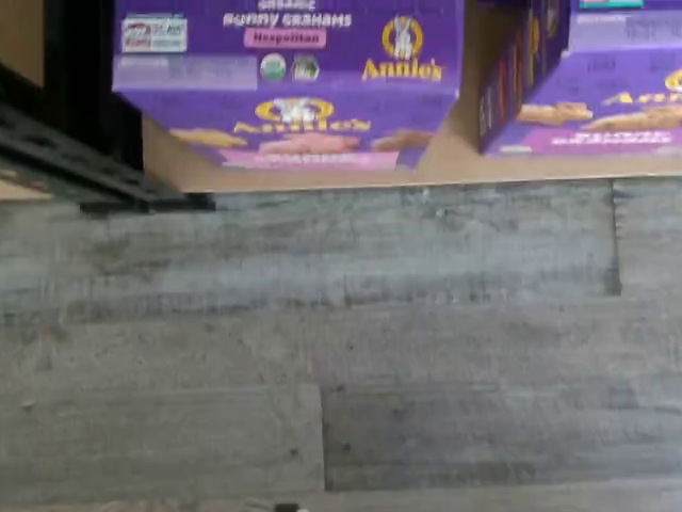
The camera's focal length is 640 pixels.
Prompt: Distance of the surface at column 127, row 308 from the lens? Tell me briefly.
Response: About 52.5 cm.

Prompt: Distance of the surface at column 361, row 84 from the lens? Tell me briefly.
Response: About 25.2 cm.

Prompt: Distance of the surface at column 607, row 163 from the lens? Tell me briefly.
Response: About 44.4 cm.

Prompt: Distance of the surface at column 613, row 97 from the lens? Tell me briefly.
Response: About 30.7 cm.

